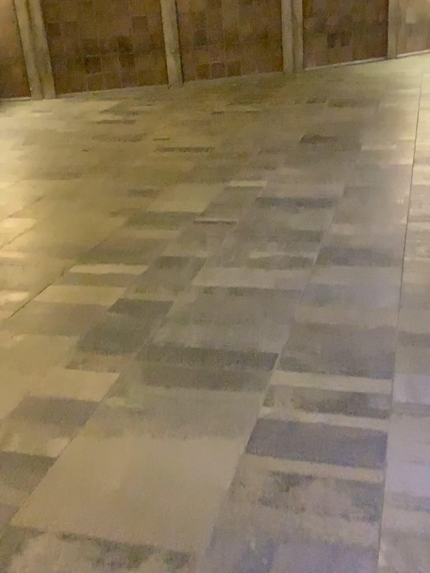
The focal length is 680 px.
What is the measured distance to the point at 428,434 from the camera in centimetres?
225

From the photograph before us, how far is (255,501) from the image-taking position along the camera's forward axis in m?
2.03

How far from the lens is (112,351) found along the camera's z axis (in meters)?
2.94

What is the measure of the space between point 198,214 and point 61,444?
2.42 metres

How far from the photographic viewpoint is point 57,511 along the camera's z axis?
206 centimetres

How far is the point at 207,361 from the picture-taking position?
2.81m

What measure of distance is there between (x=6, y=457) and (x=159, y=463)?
524 mm

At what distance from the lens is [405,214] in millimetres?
4207

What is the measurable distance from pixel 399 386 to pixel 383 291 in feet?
2.71

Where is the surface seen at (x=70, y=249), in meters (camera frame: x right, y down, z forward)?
(-0.87, -0.22, 4.11)

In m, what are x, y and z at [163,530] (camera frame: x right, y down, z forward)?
(-0.15, 0.69, 1.96)

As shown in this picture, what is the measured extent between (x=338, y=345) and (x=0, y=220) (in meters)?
2.85

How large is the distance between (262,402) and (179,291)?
109 cm

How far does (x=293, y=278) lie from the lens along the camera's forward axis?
137 inches

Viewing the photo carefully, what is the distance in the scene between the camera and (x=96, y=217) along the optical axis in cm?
463

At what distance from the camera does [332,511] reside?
1.97m

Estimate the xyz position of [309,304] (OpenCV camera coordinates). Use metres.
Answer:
(0.45, 0.08, 3.20)

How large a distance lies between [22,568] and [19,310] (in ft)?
5.57
